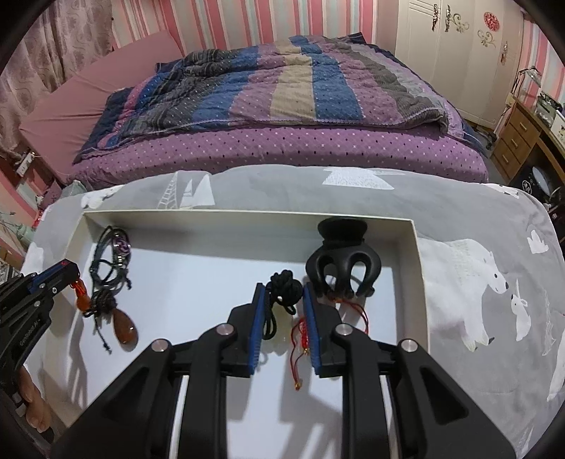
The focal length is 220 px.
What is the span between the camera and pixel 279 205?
0.623 feet

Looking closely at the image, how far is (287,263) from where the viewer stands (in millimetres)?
163

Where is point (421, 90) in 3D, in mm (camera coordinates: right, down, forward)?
(681, -694, 736)

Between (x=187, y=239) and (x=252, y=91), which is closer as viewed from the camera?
(x=187, y=239)

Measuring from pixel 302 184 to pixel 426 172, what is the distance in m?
0.691

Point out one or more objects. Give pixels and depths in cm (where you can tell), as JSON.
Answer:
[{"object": "tray", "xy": [412, 248], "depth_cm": 13.1}, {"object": "black knotted cord", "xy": [284, 285]}, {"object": "red string bracelet", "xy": [303, 339]}]

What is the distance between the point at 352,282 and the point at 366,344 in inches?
3.28

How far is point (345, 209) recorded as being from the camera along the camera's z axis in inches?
7.18

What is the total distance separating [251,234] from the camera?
16.2cm

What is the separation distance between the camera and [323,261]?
0.448 feet

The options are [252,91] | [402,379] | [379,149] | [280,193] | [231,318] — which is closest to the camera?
[402,379]

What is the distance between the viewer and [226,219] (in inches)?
6.09

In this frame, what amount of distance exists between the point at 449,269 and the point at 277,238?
15.2cm

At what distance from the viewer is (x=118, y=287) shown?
0.160 m

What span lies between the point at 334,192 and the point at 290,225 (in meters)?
0.066

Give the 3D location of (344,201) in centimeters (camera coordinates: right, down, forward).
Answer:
(5.5, -2.8, 18.7)

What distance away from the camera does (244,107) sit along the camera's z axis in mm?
716

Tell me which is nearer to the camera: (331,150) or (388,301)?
(388,301)
